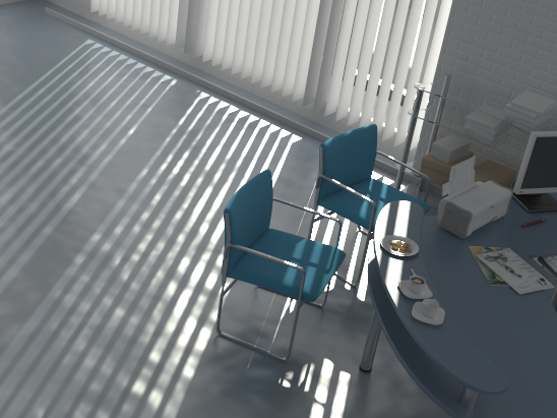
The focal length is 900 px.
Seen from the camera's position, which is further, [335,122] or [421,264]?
[335,122]

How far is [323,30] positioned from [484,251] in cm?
287

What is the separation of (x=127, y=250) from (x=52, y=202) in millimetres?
646

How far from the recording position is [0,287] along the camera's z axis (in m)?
4.56

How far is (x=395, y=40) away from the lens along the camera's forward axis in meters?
6.07

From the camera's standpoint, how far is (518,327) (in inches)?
141

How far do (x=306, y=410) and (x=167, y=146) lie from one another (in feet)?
8.48

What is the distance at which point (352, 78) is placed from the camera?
21.1 feet

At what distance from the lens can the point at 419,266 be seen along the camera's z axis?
11.8 feet

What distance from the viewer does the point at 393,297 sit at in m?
3.39

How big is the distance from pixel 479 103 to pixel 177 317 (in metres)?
2.22

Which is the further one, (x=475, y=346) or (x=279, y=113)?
(x=279, y=113)

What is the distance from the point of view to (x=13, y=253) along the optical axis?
482cm

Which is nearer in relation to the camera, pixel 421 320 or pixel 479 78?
pixel 421 320

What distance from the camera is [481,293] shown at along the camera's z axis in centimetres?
376

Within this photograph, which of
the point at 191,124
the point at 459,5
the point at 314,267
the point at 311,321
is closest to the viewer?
the point at 314,267

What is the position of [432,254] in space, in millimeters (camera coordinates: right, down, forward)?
(677, 201, 3965)

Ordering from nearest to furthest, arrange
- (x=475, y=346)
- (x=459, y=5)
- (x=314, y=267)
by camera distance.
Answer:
(x=475, y=346)
(x=314, y=267)
(x=459, y=5)

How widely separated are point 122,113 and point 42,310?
2361mm

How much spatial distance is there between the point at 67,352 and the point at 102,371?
208 mm

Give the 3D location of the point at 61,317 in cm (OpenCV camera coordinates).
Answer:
(-106, 53, 442)

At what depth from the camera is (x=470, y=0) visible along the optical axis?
18.2 feet

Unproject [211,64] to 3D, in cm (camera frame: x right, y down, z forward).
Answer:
(-52, -113, 707)
